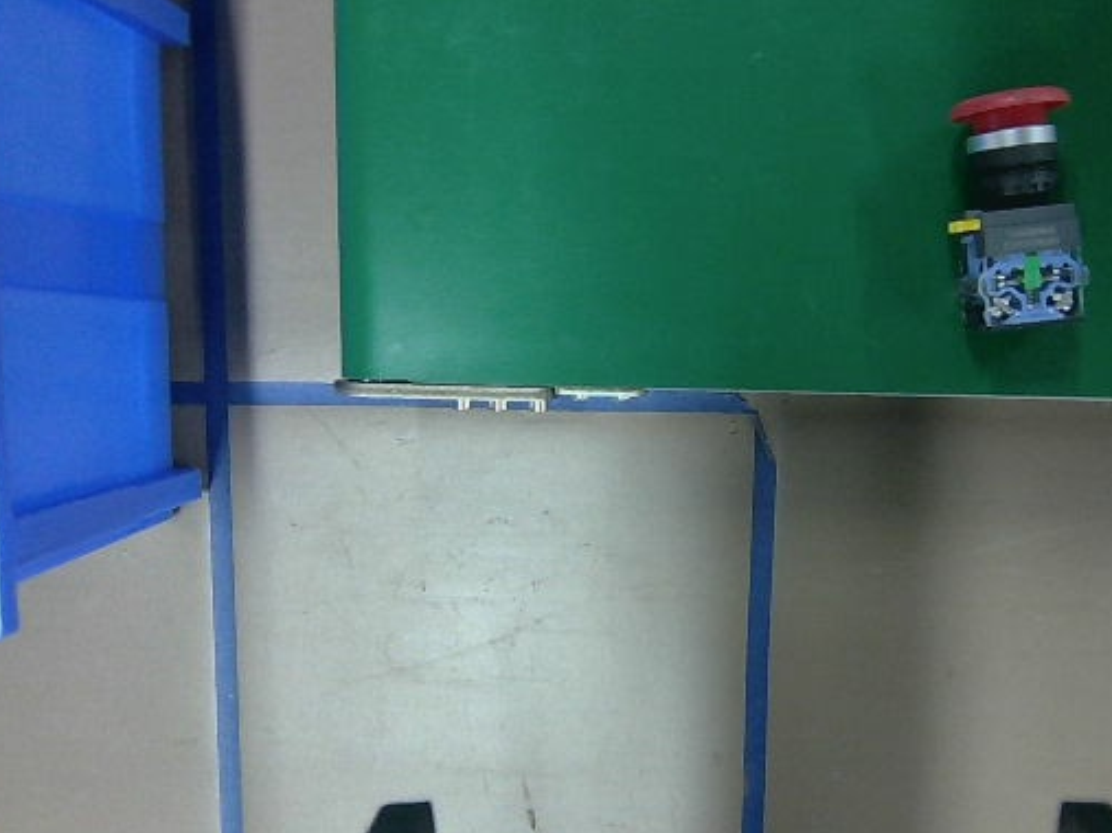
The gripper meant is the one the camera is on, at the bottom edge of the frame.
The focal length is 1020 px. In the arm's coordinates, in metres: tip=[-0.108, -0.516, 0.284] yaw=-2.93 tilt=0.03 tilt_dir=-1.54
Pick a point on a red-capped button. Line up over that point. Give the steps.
Red-capped button: at (1014, 108)
Going straight down, the gripper lands at: (706, 532)
Gap right in the picture ≈ 0.105 m
Gap up in the picture ≈ 0.159 m
Picture right, in the arm's axes = (cos(yaw), sin(yaw)) = (cos(-2.93), sin(-2.93)) = (-0.978, -0.210)
Picture up, in the arm's axes = (-sin(yaw), cos(yaw)) = (0.210, -0.978)
Move = gap right × picture right + gap up × picture up = 0.105 × (-0.978, -0.210) + 0.159 × (0.210, -0.978) = (-0.069, -0.178) m
Goal = tip + move = (-0.108, -0.516) + (-0.069, -0.178) = (-0.177, -0.694) m
Distance to move = √((-0.069)² + (-0.178)²) = 0.191 m
Lined up before the move (within 0.02 m)? 0.191 ≥ 0.02, so no
